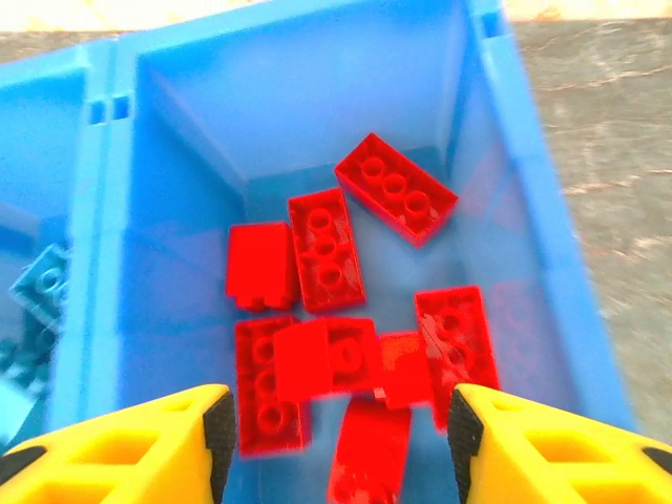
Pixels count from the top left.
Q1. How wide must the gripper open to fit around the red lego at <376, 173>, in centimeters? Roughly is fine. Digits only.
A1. 3

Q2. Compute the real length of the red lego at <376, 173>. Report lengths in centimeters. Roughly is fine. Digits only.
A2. 6

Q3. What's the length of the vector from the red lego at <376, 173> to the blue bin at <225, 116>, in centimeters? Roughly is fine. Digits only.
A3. 9

